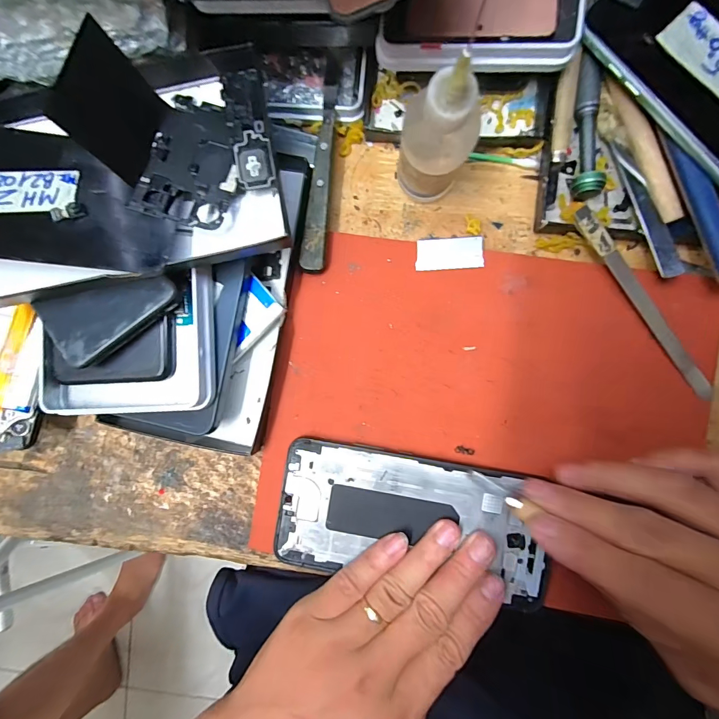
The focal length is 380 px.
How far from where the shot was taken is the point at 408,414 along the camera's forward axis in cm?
23.1

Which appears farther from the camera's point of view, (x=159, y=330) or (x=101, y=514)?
(x=101, y=514)

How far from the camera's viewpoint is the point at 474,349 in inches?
8.92

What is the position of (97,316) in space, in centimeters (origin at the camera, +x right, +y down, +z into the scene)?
(-14.1, -2.3, 20.2)

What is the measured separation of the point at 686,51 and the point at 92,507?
1.407 feet

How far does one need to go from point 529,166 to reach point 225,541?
0.302 meters

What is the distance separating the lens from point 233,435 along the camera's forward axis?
0.770ft

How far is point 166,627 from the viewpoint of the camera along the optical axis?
39.27 inches

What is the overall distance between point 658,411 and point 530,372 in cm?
7.4

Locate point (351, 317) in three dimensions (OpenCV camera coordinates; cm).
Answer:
(-0.5, -2.6, 23.4)

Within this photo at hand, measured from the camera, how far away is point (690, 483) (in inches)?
6.65

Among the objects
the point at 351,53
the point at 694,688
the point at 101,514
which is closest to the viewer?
the point at 694,688

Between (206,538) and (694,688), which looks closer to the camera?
(694,688)

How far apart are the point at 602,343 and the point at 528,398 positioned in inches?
2.07

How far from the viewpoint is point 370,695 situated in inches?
7.48

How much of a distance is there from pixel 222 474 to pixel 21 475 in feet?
0.457

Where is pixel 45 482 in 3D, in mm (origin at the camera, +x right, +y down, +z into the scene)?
(-210, 82, 252)

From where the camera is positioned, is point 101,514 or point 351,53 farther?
point 101,514

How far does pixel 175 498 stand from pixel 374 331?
16.9 centimetres

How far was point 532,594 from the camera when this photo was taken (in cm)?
21.7

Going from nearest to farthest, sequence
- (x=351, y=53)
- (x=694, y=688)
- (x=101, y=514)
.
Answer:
1. (x=694, y=688)
2. (x=351, y=53)
3. (x=101, y=514)

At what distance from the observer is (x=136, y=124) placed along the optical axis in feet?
0.607

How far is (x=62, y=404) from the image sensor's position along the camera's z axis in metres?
0.226
